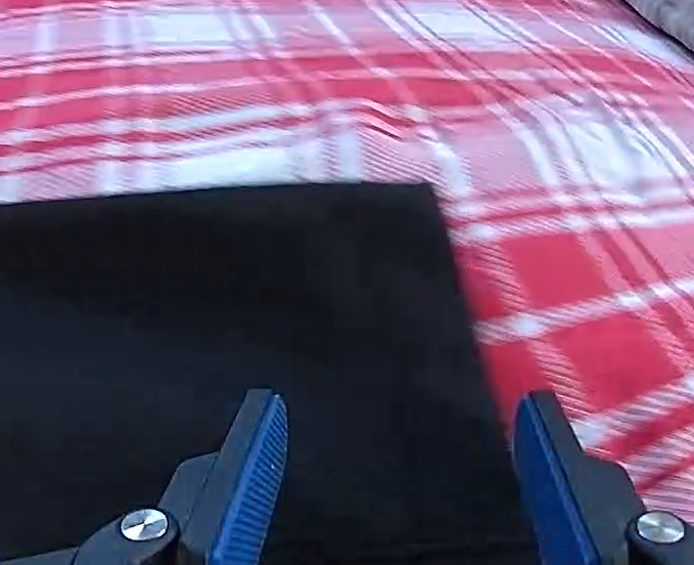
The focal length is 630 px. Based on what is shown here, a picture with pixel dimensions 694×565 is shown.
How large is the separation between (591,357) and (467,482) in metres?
0.062

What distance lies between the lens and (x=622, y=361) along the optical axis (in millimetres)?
166

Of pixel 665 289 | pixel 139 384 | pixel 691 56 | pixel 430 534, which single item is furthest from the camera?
pixel 691 56

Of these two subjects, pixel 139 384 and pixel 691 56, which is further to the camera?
pixel 691 56

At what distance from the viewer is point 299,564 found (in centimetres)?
11.8

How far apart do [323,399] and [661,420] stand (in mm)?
91

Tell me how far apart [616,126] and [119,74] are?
0.242 metres

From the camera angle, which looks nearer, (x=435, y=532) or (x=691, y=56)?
(x=435, y=532)

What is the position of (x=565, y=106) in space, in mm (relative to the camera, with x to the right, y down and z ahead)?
(105, -84, 280)

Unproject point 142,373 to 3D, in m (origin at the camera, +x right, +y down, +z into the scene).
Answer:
(-0.050, 0.022, 0.147)

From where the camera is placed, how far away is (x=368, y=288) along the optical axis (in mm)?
164

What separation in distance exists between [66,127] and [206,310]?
0.128 m

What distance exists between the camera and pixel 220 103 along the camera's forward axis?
25.8cm

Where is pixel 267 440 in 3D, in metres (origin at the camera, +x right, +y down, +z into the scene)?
(-0.013, 0.026, 0.102)

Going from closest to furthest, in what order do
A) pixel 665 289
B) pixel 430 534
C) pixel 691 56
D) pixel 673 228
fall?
pixel 430 534, pixel 665 289, pixel 673 228, pixel 691 56

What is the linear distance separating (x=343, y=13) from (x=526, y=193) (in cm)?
20.6

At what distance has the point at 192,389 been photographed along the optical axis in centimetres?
14.5

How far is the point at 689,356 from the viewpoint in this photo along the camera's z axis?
0.166 meters

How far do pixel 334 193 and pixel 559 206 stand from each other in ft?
0.302

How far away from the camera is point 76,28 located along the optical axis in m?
0.318

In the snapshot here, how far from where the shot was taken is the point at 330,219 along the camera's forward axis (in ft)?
0.574

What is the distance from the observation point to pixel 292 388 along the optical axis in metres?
0.146
